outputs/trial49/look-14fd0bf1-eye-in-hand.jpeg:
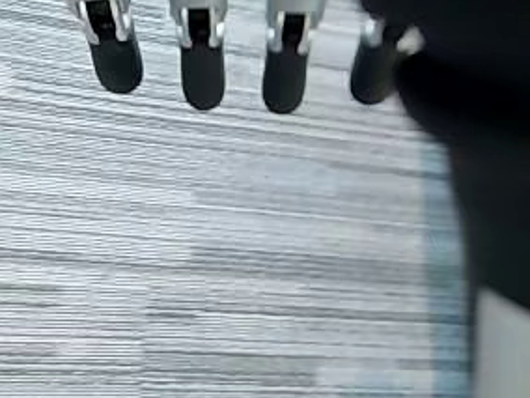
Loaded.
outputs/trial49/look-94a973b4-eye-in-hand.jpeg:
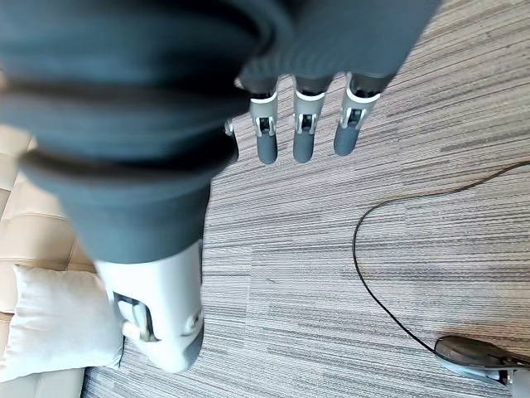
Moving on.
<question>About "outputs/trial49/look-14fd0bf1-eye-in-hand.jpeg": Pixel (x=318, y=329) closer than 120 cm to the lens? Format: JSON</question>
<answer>{"estimate": true}</answer>
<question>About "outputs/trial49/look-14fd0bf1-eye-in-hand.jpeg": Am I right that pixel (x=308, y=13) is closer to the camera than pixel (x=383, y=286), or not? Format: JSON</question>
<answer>{"estimate": true}</answer>
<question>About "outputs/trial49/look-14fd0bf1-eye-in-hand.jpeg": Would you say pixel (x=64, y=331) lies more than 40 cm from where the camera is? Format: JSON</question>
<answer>{"estimate": true}</answer>
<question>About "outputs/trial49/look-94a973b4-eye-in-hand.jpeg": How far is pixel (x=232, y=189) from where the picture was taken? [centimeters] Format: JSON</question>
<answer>{"estimate_cm": 102.4}</answer>
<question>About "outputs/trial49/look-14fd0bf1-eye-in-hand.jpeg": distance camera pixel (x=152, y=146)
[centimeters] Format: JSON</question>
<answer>{"estimate_cm": 67.7}</answer>
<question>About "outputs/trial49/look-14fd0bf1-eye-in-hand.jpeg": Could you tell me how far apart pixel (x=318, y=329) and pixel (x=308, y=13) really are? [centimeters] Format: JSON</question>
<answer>{"estimate_cm": 56.3}</answer>
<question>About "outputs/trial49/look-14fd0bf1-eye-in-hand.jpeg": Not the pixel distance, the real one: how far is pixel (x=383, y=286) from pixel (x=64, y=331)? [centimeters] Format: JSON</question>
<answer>{"estimate_cm": 36.8}</answer>
